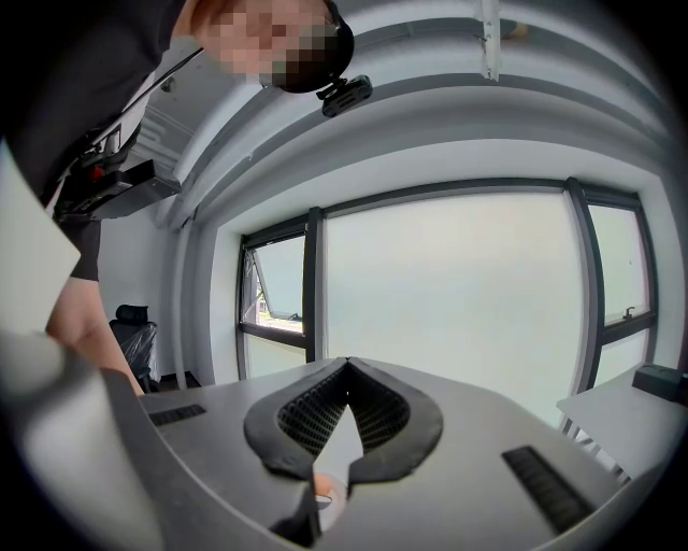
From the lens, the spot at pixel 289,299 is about 1351 mm away.
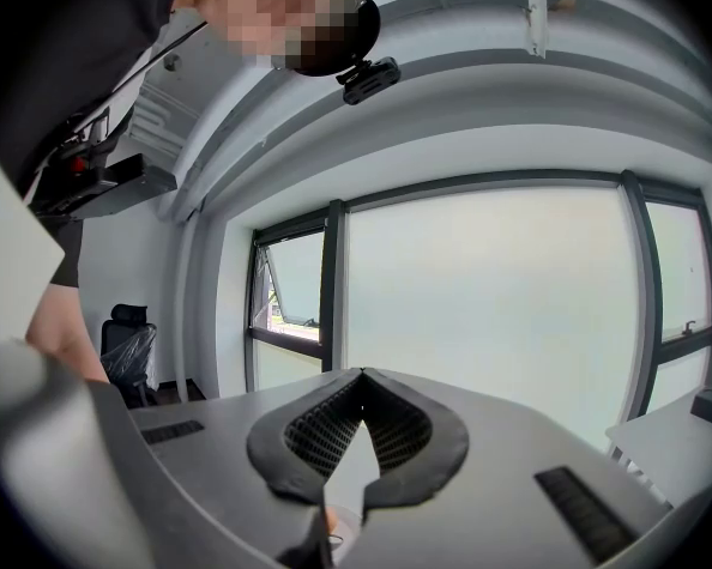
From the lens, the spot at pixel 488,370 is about 640 mm away.
